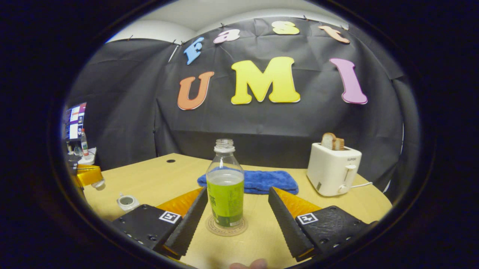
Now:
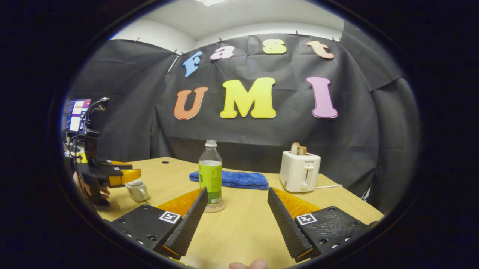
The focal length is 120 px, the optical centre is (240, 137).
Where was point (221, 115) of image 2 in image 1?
[233, 101]
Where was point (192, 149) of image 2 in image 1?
[201, 143]
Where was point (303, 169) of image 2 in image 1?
[343, 169]
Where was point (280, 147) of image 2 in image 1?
[308, 138]
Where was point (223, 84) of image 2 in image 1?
[232, 66]
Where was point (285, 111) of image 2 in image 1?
[310, 94]
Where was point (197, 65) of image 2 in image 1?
[199, 51]
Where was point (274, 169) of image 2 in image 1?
[299, 164]
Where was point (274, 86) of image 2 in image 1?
[293, 66]
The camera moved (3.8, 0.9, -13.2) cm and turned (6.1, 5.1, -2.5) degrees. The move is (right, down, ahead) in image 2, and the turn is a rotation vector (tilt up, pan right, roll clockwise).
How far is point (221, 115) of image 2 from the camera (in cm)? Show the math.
Same point in image 1: (233, 101)
Lens distortion: too large to triangulate
Depth by eye ≈ 78.5 cm
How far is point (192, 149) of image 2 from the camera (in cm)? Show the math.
Same point in image 1: (201, 143)
Lens distortion: small
Without the rotation = (201, 143) rotated by (-6.1, -5.1, 2.5) degrees = (188, 154)
Shift in y = 154 - 149 = 5 px, too small to triangulate
Depth by eye ≈ 83.8 cm
